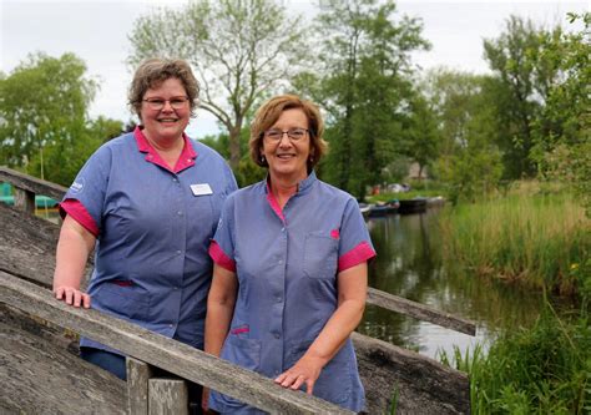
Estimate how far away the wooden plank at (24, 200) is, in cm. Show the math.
Edge pixels: (15, 187), (33, 214)
Actual span ≈ 16.9 cm
Span in pixels = √((33 − 15)² + (214 − 187)²) = 32 px
Focal length ≈ 740 px
Depth = focal length × actual span ÷ span in pixels = 740 × 16.9 ÷ 32 = 390.8 cm
